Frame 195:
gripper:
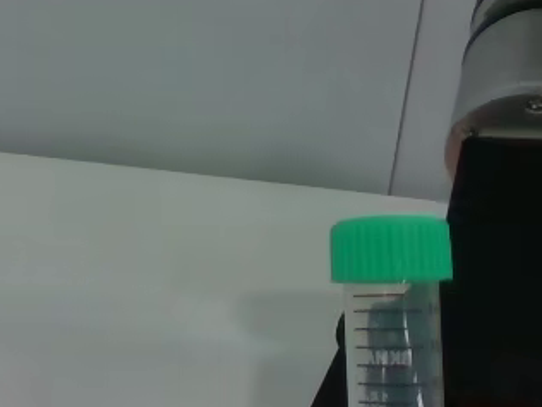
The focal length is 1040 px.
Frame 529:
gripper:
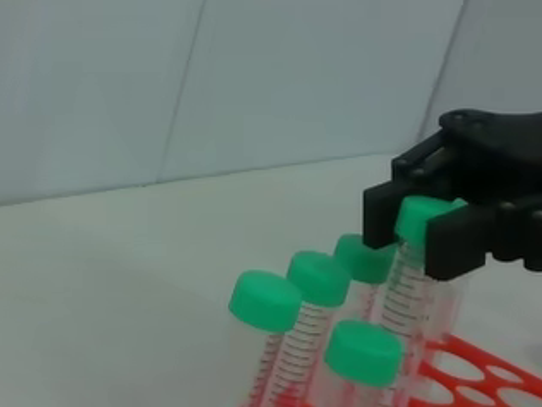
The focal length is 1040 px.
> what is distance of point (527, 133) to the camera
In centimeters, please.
36.4cm.
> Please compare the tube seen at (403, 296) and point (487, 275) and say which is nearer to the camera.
The tube seen at (403, 296).
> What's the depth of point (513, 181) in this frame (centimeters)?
35.5cm.
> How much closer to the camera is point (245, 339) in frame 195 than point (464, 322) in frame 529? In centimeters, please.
10.6cm.
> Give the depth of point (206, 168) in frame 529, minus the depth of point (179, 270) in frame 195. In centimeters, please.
15.8cm.
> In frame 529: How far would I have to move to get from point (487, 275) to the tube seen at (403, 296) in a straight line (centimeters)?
40.8cm.
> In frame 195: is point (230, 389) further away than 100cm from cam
No.
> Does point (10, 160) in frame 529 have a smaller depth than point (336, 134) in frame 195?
Yes.
